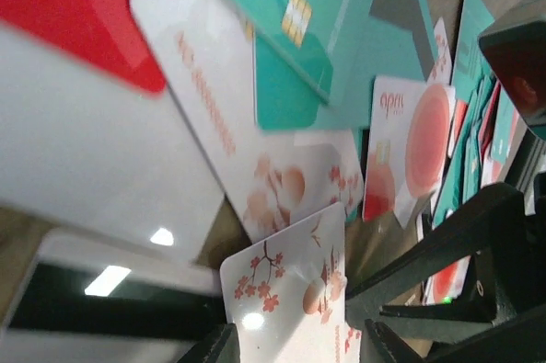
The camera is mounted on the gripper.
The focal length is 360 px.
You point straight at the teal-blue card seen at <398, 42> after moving 3.7 centimeters right and 7.3 centimeters up.
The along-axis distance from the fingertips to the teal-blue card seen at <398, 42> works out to 7.9 centimeters.
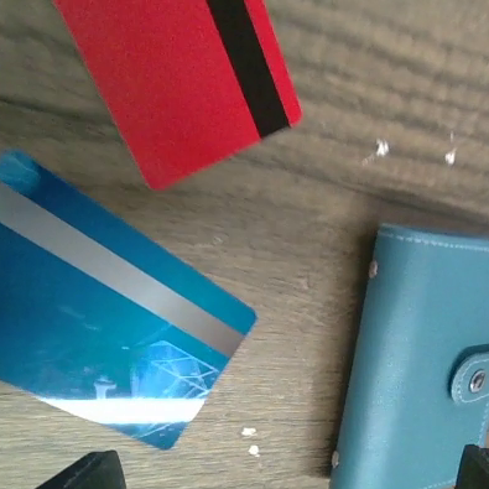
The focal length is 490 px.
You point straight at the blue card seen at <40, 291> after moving 6.7 centimeters left and 2.0 centimeters up.
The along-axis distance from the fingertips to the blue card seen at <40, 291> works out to 4.6 centimeters.
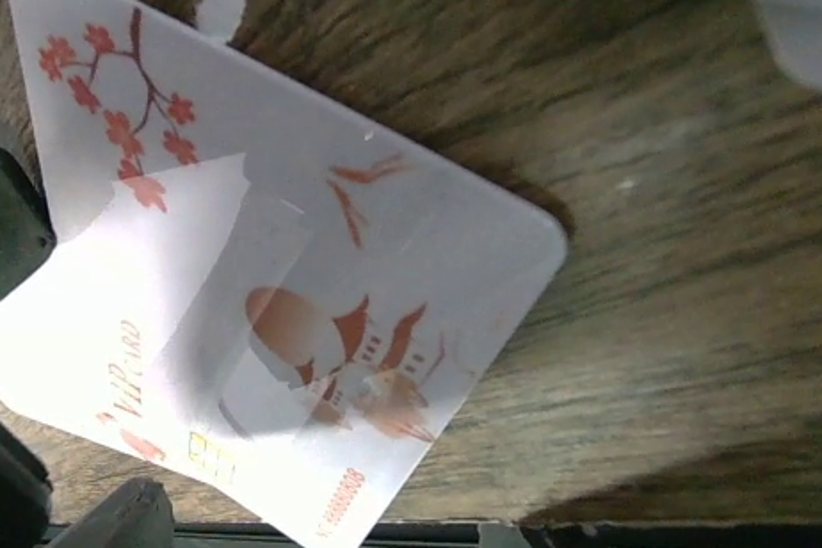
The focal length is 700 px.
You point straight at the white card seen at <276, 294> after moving 0.6 centimeters left and 3.8 centimeters up.
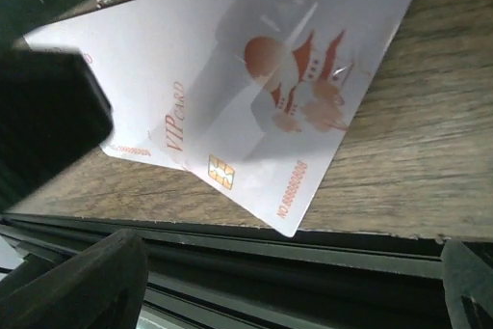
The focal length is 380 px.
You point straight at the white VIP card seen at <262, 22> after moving 0.7 centimeters left and 5.8 centimeters up.
